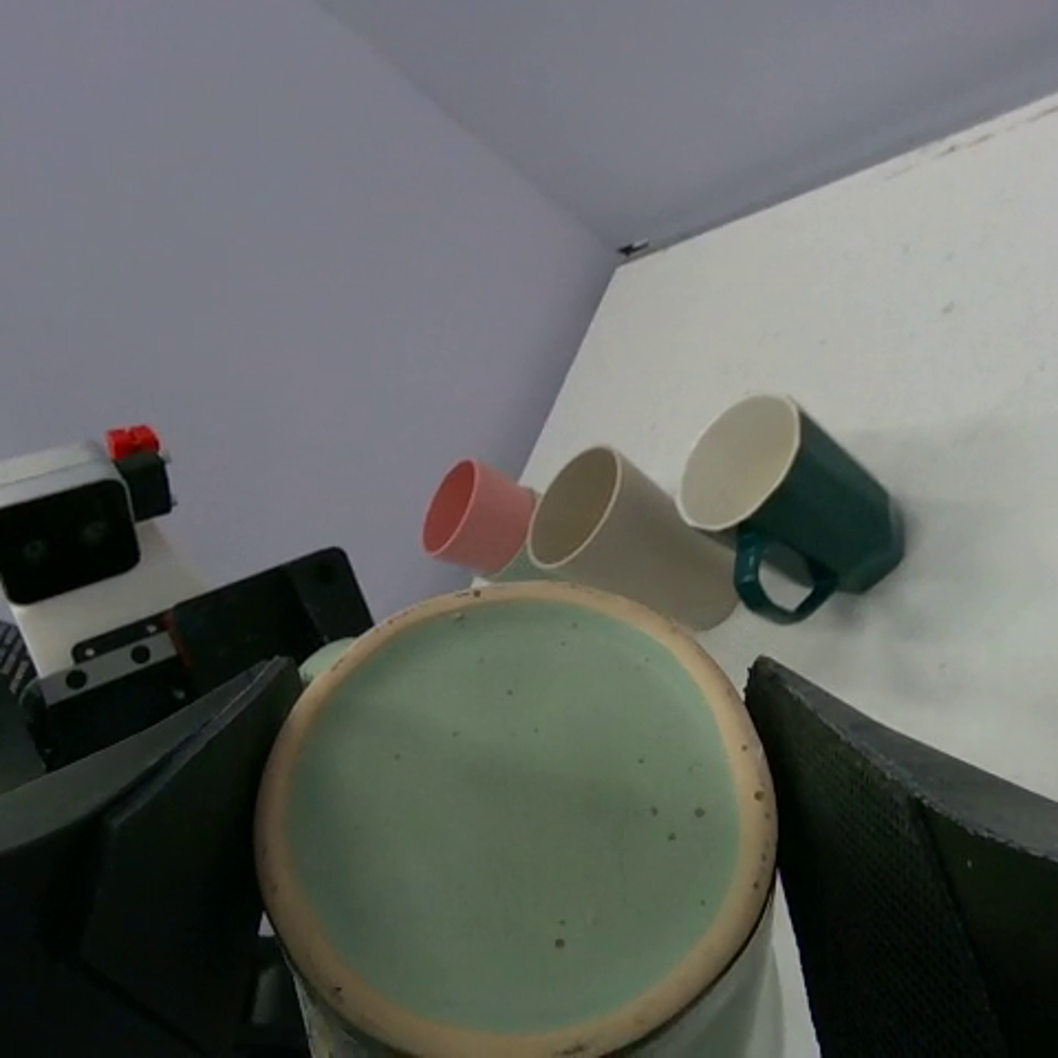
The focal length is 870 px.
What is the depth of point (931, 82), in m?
0.623
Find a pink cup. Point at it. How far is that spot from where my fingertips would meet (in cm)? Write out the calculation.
Where the fingertips would meet: at (520, 647), depth: about 14.9 cm
Pink cup: at (479, 512), depth: about 60.3 cm
Ahead = object depth - fingertip depth = 60.3 - 14.9 = 45.4 cm
Right of the fingertips: about -3.3 cm
Down from the fingertips: about -3.9 cm
Total distance = sqrt(ahead^2 + right^2 + down^2) = sqrt(45.4^2 + (-3.3)^2 + (-3.9)^2) = 45.7 cm
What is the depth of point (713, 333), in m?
0.747
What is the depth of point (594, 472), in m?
0.565
